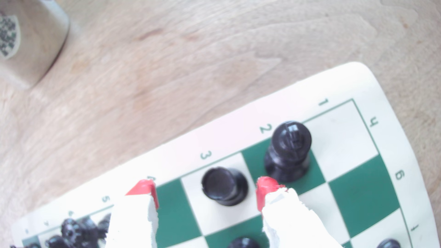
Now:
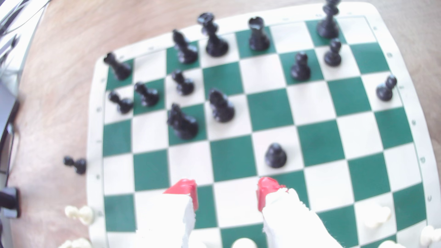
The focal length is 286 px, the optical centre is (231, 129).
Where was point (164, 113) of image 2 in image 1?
out of view
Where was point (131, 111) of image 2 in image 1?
out of view
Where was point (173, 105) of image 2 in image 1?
out of view
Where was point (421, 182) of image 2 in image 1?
out of view
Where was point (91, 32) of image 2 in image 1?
out of view
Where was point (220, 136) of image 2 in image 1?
out of view
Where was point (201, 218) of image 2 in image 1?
out of view
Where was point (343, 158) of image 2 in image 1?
out of view
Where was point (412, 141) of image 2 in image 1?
out of view
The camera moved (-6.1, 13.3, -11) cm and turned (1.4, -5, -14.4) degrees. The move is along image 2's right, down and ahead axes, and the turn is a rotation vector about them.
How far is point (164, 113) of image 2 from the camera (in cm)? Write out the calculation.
Same point in image 1: out of view, so can't triangulate
Depth ~ 25.9 cm
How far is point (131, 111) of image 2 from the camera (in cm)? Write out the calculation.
Same point in image 1: out of view, so can't triangulate
Depth ~ 26.7 cm
